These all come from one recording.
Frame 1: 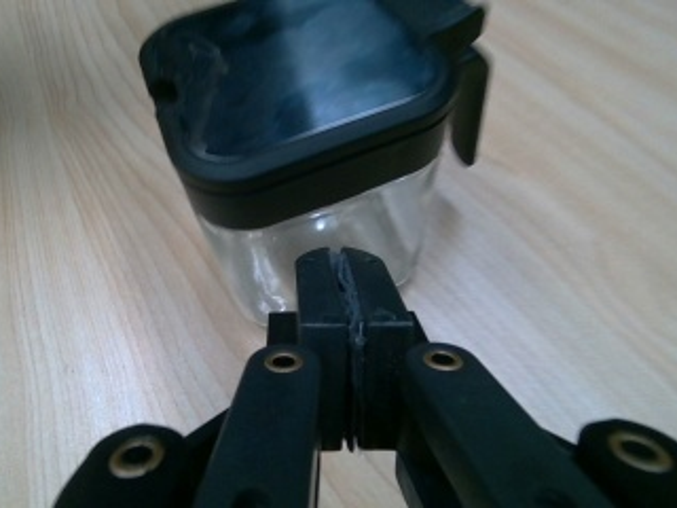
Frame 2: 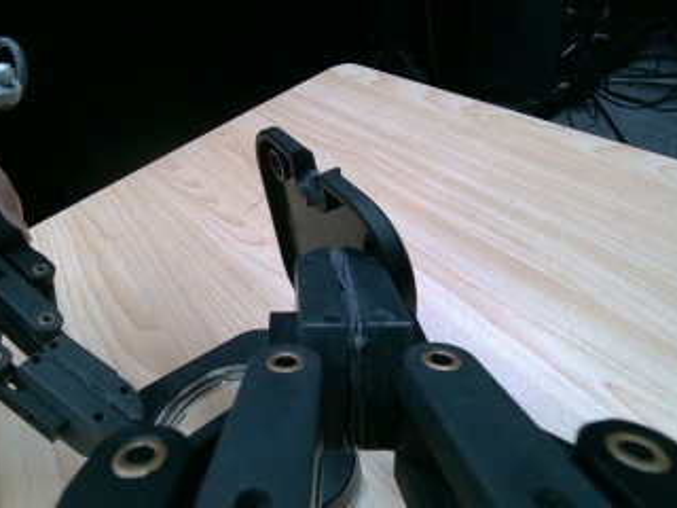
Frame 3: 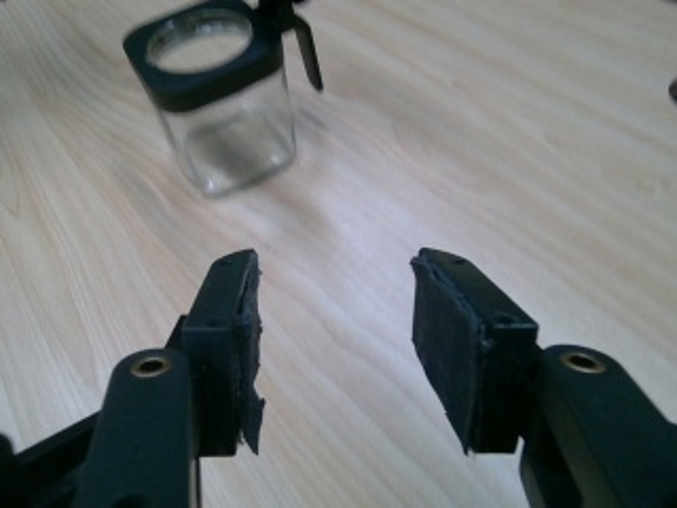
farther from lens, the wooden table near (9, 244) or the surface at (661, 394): the wooden table near (9, 244)
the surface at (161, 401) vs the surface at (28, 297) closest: the surface at (161, 401)
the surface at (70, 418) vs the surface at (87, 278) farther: the surface at (87, 278)
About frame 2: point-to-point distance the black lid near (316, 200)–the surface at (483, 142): 29.5 cm
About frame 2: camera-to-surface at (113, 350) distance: 29.4 cm
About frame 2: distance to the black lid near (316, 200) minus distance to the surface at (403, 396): 6.3 cm
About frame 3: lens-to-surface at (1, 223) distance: 27.8 cm
